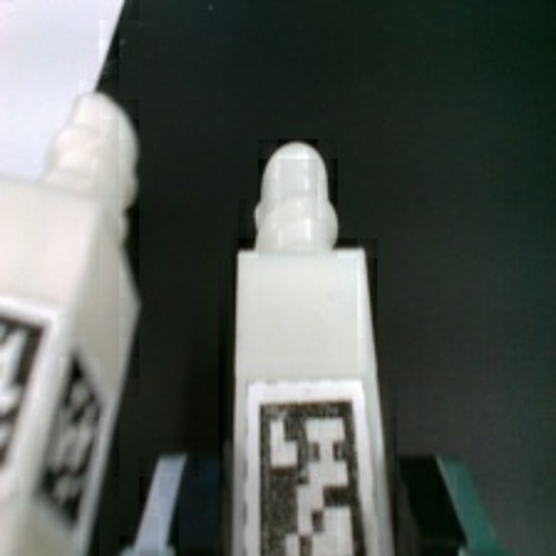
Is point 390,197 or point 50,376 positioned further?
point 390,197

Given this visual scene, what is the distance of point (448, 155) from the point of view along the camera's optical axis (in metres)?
0.147

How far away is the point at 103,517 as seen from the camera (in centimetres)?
10.3

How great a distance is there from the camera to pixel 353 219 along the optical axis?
136 millimetres

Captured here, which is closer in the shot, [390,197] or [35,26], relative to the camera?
[390,197]

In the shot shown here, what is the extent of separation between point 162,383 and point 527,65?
160 mm

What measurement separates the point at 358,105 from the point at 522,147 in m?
0.062

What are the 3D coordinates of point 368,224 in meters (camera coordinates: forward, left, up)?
(0.136, -0.030, 0.010)

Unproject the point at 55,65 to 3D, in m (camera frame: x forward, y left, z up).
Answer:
(0.154, 0.088, 0.046)

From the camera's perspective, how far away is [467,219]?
0.138 metres

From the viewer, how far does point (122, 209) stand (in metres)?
0.116

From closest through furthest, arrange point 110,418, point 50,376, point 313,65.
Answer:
point 50,376 < point 110,418 < point 313,65

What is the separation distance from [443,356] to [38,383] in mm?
108

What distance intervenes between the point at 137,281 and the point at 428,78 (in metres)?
0.120

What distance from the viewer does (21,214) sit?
0.094 meters

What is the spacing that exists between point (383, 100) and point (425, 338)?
5.9 centimetres

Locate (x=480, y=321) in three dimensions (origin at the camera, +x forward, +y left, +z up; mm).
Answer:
(125, -63, -9)

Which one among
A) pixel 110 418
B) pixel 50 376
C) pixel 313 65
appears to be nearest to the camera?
pixel 50 376

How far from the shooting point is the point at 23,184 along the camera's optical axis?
3.83 inches

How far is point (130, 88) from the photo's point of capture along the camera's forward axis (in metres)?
0.152

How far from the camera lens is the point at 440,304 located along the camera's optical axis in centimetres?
12.7

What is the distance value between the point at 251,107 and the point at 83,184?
6.6cm

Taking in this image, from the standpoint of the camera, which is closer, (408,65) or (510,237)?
(510,237)
